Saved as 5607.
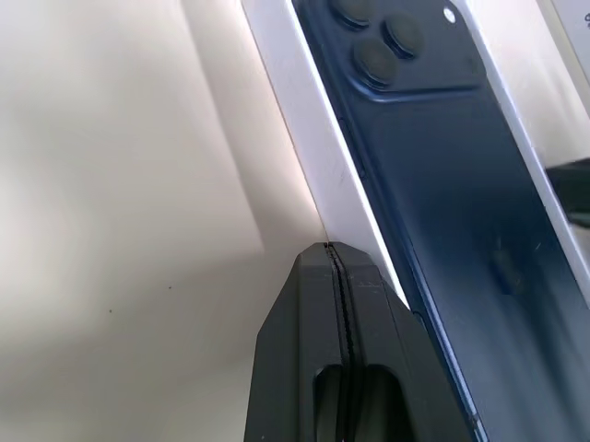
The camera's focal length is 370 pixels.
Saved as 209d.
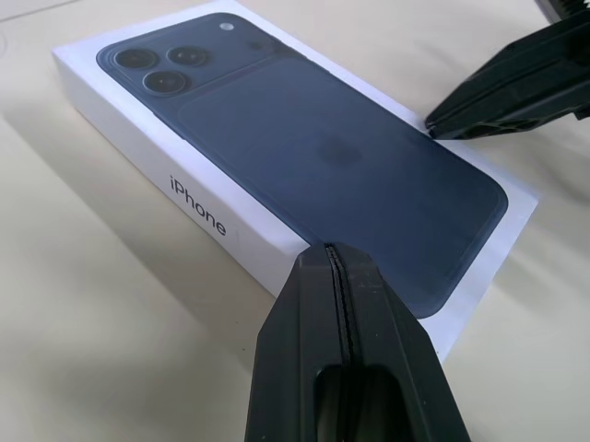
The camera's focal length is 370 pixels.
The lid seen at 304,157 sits 120 millimeters from the camera.
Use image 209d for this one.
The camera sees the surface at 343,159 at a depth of 124 millimeters.
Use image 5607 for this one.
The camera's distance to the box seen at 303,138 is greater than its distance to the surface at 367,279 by 28 millimeters.
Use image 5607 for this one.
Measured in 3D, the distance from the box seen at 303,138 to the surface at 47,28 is 68 millimeters.
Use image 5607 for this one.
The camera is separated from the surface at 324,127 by 99 millimeters.
